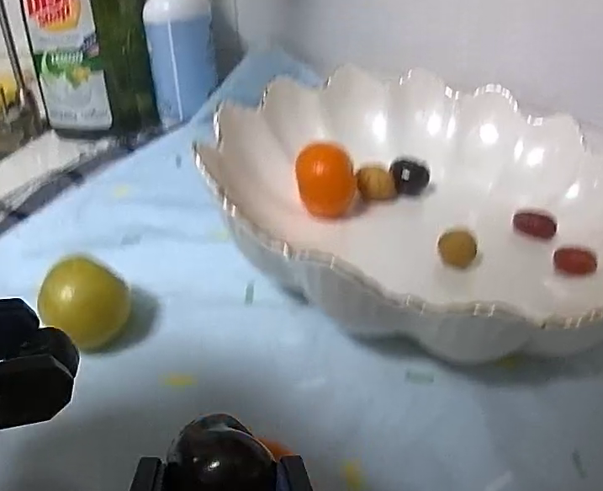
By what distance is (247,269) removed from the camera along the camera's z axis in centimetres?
29.6

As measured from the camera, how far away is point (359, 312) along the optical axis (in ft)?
0.704

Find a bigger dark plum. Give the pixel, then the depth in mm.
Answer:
[219,482], 101 mm

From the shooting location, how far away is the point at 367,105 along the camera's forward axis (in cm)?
39.8

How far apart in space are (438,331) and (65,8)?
0.392m

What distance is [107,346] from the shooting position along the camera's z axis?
24.5cm

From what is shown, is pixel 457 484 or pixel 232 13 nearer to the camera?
pixel 457 484

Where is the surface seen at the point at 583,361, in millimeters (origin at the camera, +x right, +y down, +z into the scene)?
(155, 55, 247)

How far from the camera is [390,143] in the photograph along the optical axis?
0.398 metres

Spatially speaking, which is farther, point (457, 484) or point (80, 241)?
point (80, 241)

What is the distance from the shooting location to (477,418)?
8.54 inches

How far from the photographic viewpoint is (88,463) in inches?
7.49

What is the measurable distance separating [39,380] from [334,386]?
0.479ft

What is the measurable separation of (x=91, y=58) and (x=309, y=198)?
9.74 inches

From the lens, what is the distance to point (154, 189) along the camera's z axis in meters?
0.372

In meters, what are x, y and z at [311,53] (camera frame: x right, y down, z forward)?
(0.014, -0.175, 0.452)

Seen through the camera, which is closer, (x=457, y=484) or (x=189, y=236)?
(x=457, y=484)

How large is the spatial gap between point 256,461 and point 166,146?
35.7cm
